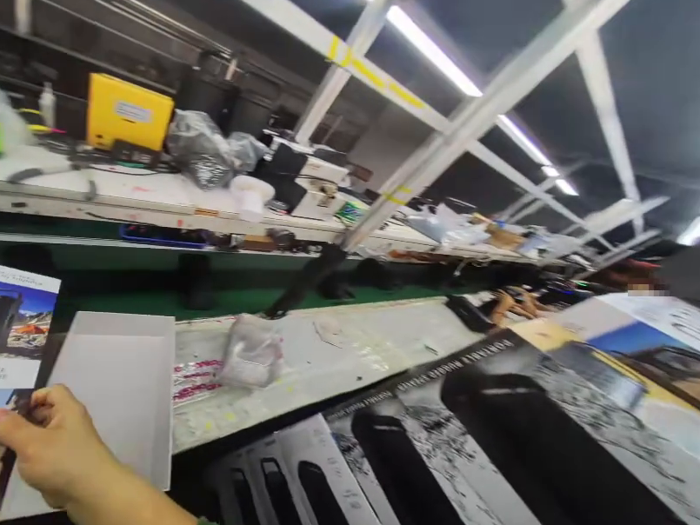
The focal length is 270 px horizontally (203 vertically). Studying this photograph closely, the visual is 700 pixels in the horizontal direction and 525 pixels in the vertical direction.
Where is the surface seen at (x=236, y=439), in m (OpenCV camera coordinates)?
(-0.291, 0.630, 0.686)

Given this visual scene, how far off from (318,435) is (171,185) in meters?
0.662

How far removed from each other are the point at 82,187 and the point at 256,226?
302 mm

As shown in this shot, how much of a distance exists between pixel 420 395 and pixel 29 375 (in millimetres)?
459

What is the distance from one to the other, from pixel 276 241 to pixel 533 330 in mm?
418

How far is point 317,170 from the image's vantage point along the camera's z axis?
0.570m

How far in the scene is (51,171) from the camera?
251 millimetres

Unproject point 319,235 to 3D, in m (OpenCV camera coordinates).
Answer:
(-0.066, -0.080, 0.627)

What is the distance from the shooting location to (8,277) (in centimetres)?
23.8

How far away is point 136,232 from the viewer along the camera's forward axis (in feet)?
2.682

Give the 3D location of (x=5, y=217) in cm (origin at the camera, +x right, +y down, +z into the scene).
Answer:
(-112.1, -20.5, 59.0)

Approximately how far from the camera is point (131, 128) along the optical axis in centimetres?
37.7

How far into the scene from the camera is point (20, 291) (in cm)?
23.7

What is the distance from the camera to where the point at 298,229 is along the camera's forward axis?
1.877ft

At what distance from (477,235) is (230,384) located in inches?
44.20

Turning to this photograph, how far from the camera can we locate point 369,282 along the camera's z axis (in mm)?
1614

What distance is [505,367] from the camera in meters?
0.353
